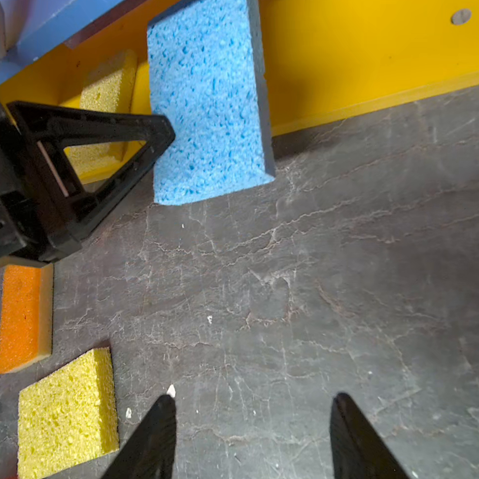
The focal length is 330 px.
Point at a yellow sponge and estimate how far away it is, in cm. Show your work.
Pixel: (68, 421)
Edges: (48, 375), (81, 462)
Apparent span = √((81 - 48)² + (462 - 375)²) = 93 px
Real span ≈ 8.2 cm
Distance from the camera = focal length × real span / apparent span = 330 × 8.2 / 93 = 29.1 cm
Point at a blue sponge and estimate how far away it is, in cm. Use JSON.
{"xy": [206, 50], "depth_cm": 18.4}
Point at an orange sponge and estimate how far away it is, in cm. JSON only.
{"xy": [25, 341], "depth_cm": 33.8}
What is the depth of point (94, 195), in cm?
16.4
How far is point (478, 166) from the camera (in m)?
0.18
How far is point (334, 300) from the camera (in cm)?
20.1
